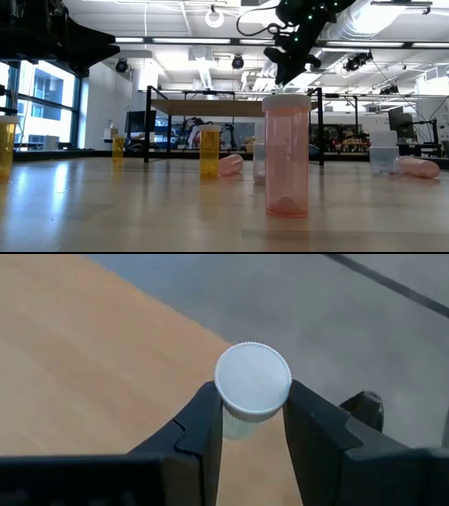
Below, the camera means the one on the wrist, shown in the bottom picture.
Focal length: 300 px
the white cap at (253, 379) - width: 25 millimetres
the white cap at (253, 379) z distance from camera: 97 millimetres
